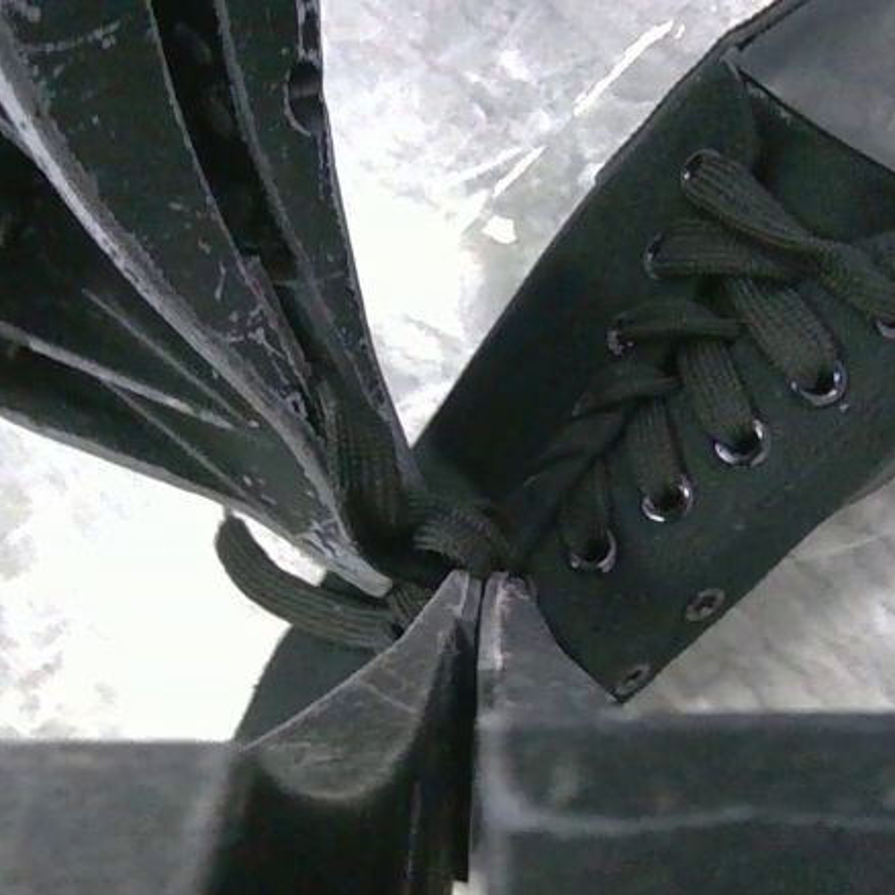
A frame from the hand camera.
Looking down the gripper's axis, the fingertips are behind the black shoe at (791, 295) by 0.040 metres.
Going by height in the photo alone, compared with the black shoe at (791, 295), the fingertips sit lower.
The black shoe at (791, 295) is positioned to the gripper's right.
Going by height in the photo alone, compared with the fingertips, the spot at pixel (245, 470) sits higher.
